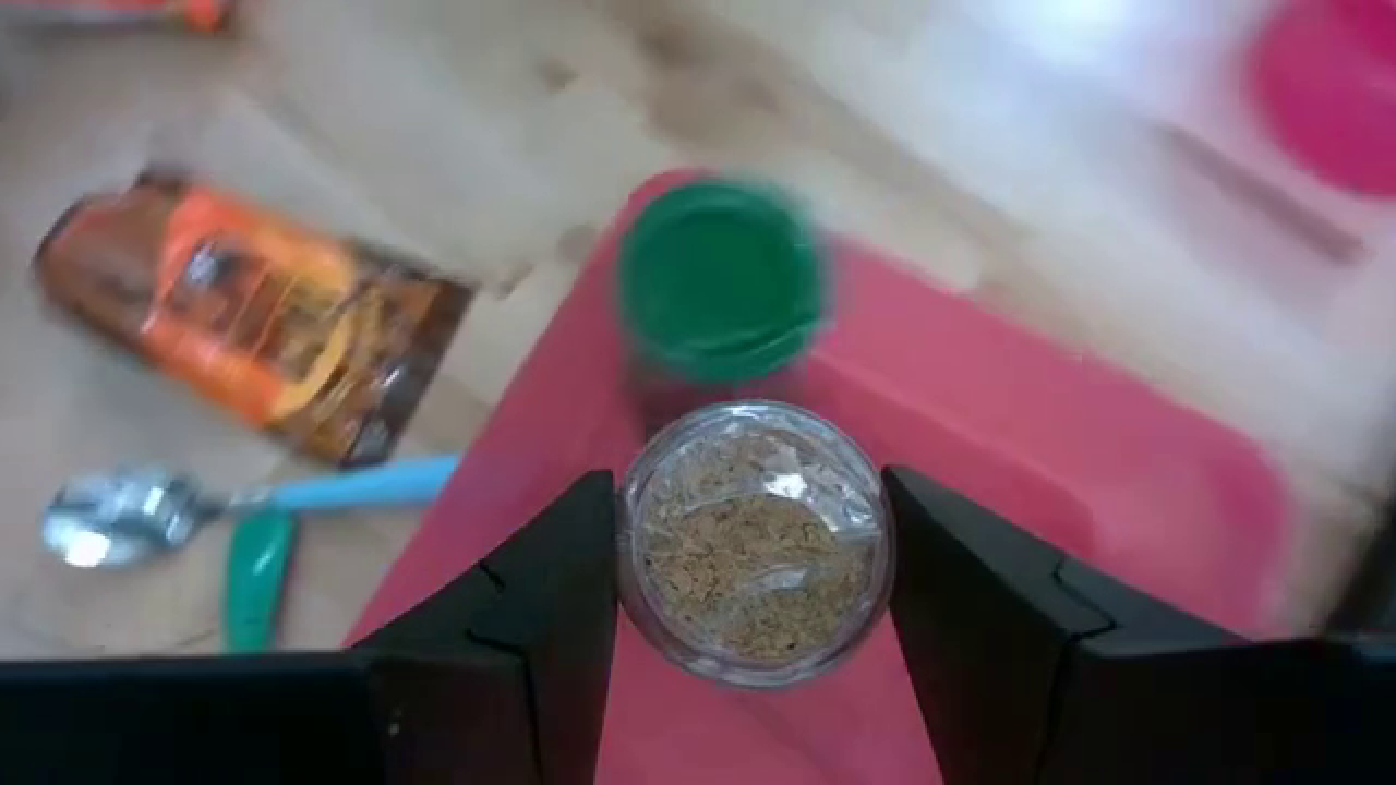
Operator: open gripper how much for the orange snack packet?
(a) 6.9 centimetres (b) 11.6 centimetres (c) 19.5 centimetres
Robot: a
Operator: Can you tell how far the blue-handled spoon is from the camera?
(a) 32.4 centimetres (b) 23.1 centimetres
Robot: b
Operator: Need depth of the orange snack packet from the camera.
(a) 36.1 centimetres (b) 24.4 centimetres (c) 53.6 centimetres
Robot: b
